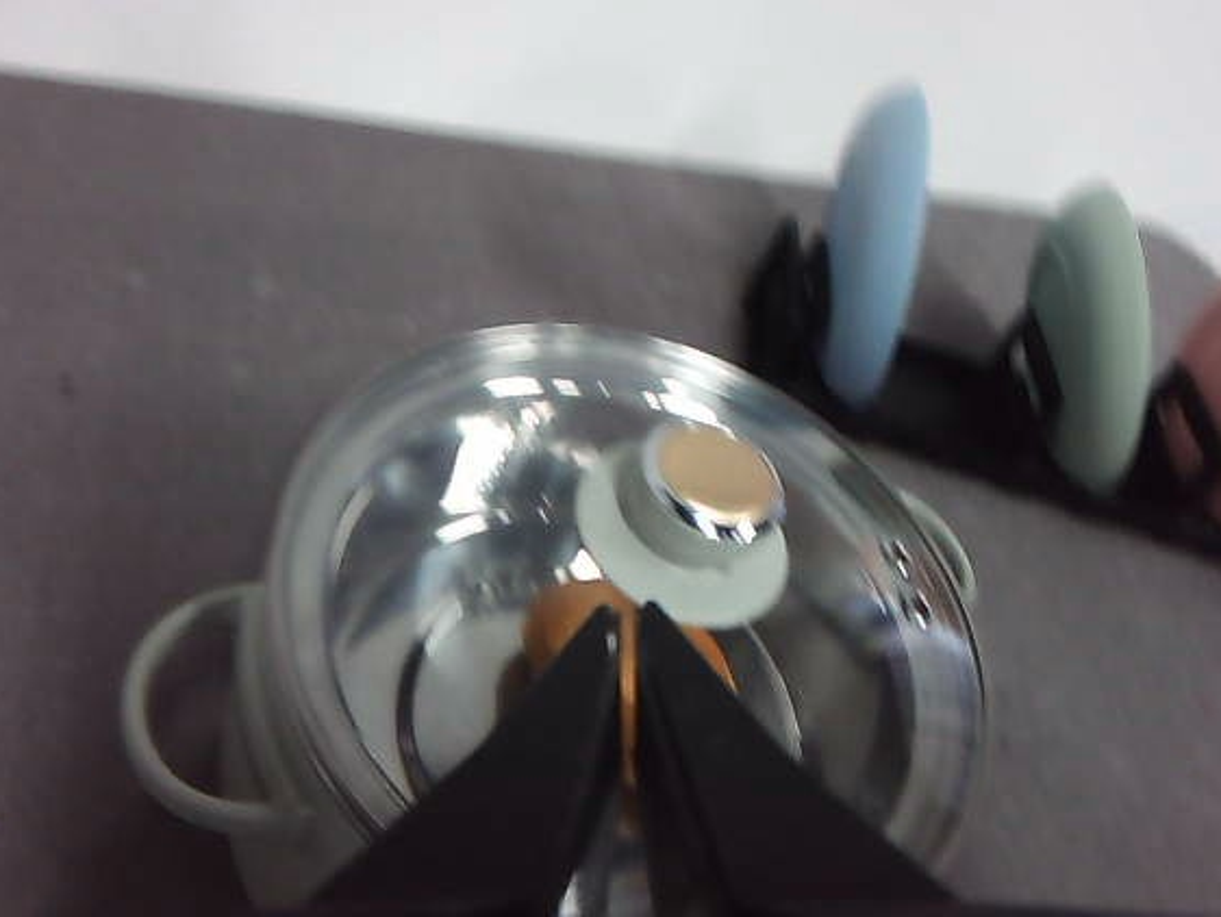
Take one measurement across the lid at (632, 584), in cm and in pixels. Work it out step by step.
Actual size ≈ 24.5 cm
Opposite edges: (271, 565), (961, 603)
Size in the image = √((961 − 271)² + (603 − 565)²) = 691 px
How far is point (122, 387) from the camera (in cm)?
49.2
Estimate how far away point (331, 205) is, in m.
0.65
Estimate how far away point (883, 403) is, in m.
0.68
